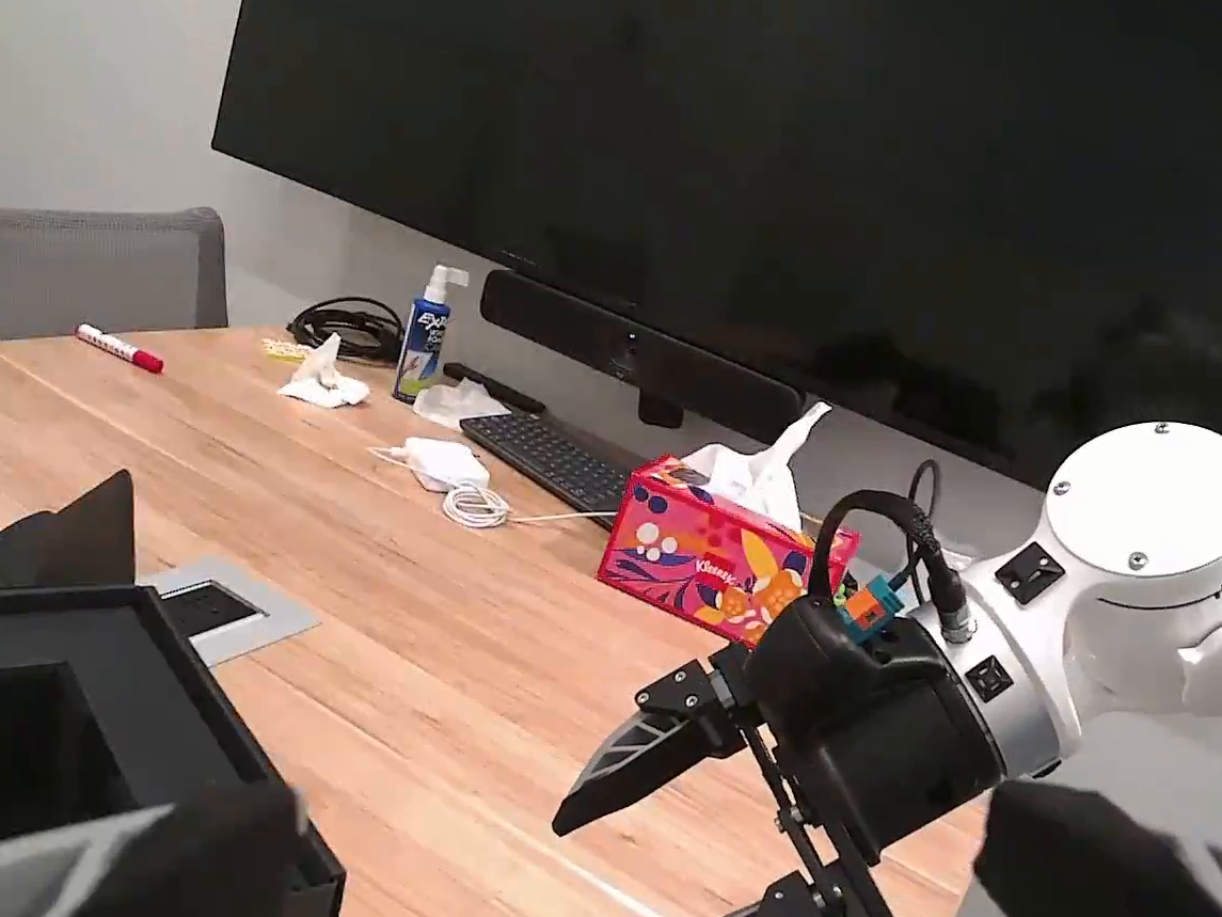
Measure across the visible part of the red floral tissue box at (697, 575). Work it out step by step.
Real size ≈ 12.5 cm
Edges: (679, 616), (730, 504)
Apparent size = √((730 − 679)² + (616 − 504)²) = 123 px
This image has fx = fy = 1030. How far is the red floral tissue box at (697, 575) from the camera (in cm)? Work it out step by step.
Depth = focal length × real size / apparent size = 1030 × 12.5 / 123 = 104.7 cm
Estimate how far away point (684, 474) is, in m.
1.07
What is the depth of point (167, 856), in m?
0.09
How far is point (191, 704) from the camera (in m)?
0.43
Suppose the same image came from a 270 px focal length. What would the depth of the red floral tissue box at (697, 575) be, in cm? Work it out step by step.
Depth = focal length × real size / apparent size = 270 × 12.5 / 123 = 27.4 cm
